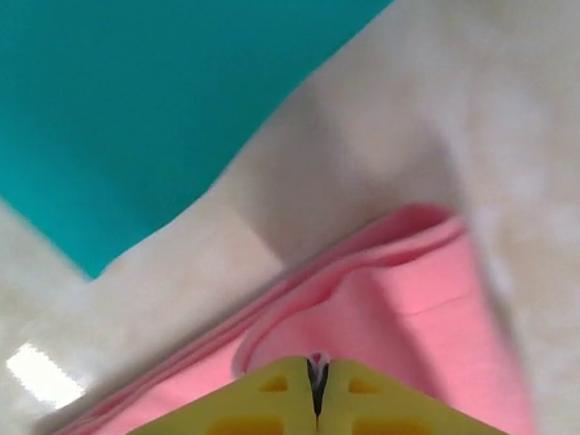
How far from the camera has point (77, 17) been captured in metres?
0.098

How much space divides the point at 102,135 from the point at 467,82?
0.107m

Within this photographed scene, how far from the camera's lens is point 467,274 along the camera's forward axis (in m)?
0.164

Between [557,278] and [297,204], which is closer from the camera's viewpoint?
[297,204]

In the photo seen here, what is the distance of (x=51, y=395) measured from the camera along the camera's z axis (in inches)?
5.91

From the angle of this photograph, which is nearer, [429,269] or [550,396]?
[429,269]

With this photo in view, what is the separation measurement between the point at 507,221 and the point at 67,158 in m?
0.134

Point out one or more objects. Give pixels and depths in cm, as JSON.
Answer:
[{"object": "teal t-shirt", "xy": [127, 39], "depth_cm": 10.0}]

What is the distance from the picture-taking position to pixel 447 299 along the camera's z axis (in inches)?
6.54

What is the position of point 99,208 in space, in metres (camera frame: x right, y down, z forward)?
(-0.039, -0.002, 0.108)

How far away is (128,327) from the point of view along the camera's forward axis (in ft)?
0.492

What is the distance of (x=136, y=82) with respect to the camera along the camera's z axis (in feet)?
0.334

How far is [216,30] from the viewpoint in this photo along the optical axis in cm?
10.4

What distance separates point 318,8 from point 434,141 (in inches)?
2.57

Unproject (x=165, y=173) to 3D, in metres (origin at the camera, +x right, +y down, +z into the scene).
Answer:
(-0.025, -0.009, 0.106)

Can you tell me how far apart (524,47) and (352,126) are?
6.1cm

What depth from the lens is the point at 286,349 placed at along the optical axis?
0.157 m

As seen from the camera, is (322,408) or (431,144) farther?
(431,144)
